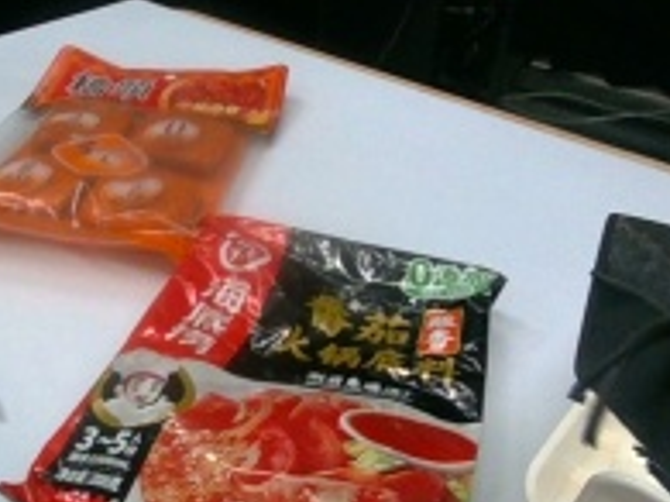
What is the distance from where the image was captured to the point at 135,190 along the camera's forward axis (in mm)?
402

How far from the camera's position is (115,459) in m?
0.241

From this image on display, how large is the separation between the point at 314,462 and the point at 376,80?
42.7cm

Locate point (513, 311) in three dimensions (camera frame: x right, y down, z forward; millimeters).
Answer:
(85, 29, 393)

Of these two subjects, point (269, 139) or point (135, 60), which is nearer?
point (269, 139)

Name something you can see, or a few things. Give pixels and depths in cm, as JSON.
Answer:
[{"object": "soup packet", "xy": [297, 407], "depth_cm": 27.6}]

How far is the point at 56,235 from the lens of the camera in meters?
0.375

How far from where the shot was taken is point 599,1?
7.247 feet

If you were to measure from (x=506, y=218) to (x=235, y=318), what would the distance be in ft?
0.665

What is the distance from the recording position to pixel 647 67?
88.10 inches

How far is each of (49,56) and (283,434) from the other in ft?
1.553

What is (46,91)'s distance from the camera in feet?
1.736

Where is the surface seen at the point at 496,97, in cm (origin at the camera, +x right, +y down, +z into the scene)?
(38.5, -37.8, 192.0)

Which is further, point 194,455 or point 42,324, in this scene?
point 42,324

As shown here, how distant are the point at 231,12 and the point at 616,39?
3.737ft

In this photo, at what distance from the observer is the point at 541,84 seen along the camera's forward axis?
2.296m

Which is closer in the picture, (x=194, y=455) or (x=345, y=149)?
(x=194, y=455)

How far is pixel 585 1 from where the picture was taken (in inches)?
87.59
